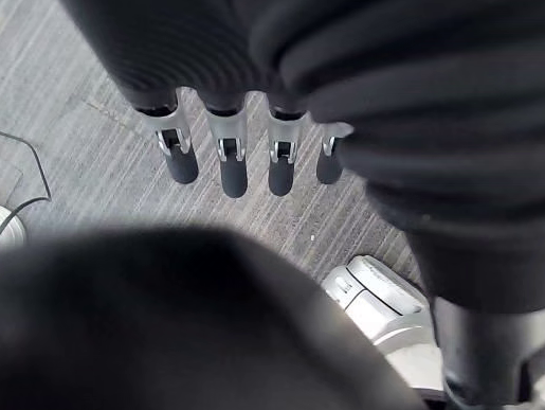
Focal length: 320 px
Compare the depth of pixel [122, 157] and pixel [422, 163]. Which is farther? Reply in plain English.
Pixel [122, 157] is further.
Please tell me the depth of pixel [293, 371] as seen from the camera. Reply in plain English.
I'd say 4 in.
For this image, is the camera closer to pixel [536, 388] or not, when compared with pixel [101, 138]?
Yes
